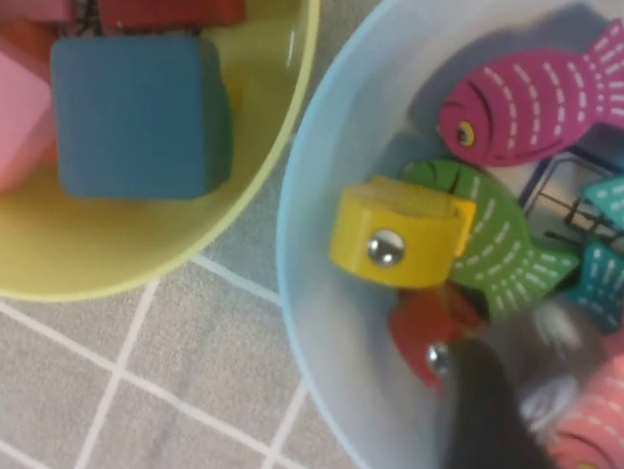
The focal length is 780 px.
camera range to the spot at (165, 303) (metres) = 0.214
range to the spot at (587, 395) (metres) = 0.161
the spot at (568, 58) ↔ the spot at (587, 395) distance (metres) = 0.068
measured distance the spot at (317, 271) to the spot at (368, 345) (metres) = 0.023
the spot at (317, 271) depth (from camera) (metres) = 0.161
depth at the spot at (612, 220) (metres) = 0.168
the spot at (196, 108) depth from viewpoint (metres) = 0.157
